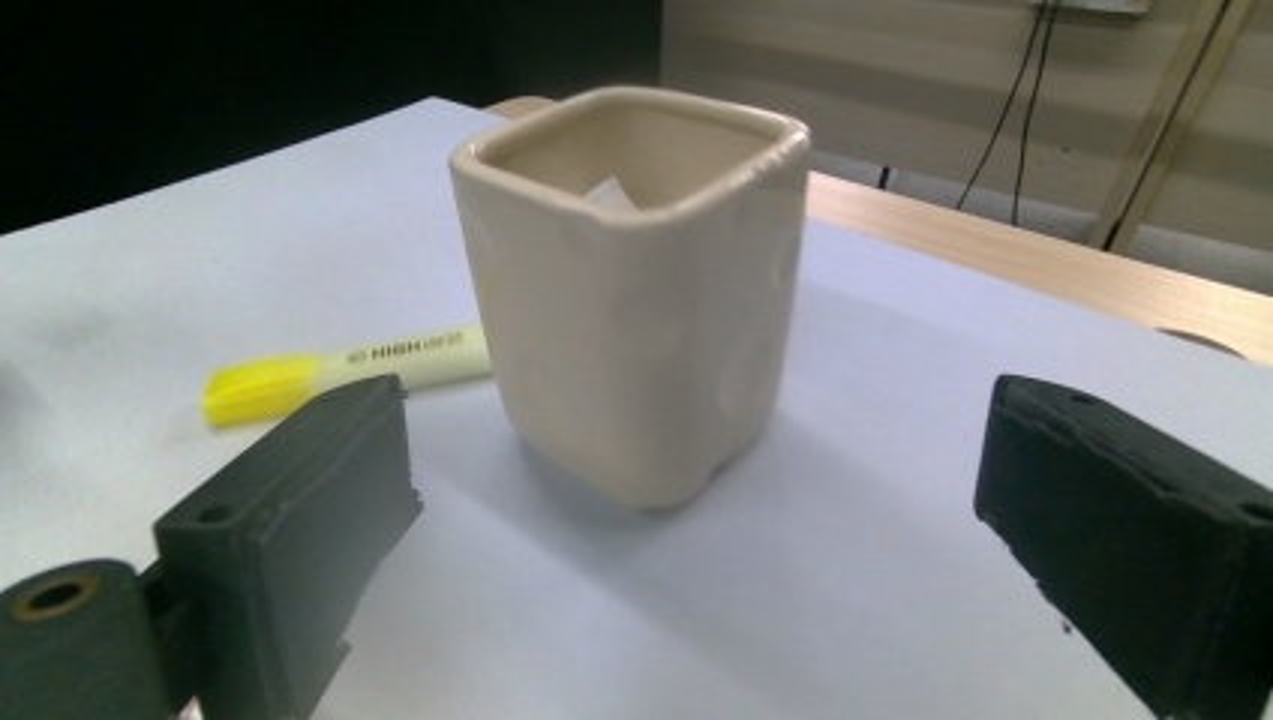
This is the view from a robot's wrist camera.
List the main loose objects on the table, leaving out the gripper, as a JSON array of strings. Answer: ["cup", "highlighter"]
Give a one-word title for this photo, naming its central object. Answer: Cup
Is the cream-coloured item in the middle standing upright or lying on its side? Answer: It is standing upright.
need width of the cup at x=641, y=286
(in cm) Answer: 9.4 cm.
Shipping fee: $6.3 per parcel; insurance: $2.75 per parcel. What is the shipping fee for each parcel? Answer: $6.3 per parcel
